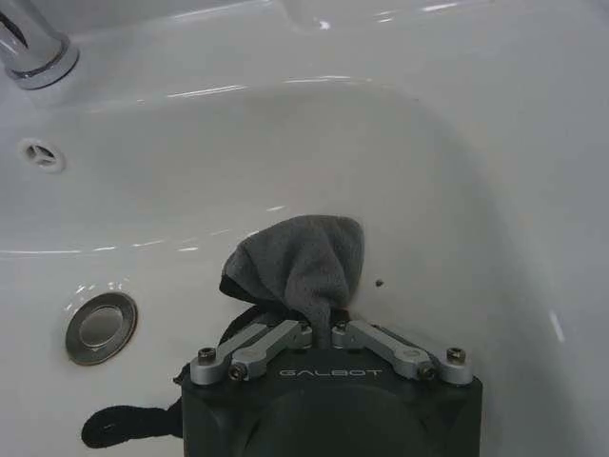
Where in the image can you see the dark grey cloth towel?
[303, 268]

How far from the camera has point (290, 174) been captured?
258 mm

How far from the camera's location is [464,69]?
191 millimetres

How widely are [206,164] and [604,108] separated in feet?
0.733

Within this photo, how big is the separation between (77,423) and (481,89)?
1.064ft

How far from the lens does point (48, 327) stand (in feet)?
0.973

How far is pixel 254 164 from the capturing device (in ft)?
0.843

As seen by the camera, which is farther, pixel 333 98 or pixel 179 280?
pixel 179 280

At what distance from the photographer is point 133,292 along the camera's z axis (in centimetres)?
29.7

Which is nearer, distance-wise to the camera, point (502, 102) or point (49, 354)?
point (502, 102)

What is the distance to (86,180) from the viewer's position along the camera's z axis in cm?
27.9

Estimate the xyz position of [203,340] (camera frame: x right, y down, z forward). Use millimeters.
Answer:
(-68, 78, 264)

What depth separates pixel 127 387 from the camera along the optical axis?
26.0 cm

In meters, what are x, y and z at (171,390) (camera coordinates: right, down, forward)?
(-0.087, 0.109, 0.252)

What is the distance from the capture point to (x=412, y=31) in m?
0.212

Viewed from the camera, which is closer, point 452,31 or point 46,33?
point 452,31

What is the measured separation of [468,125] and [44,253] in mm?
336

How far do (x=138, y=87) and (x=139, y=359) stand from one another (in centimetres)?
18.9
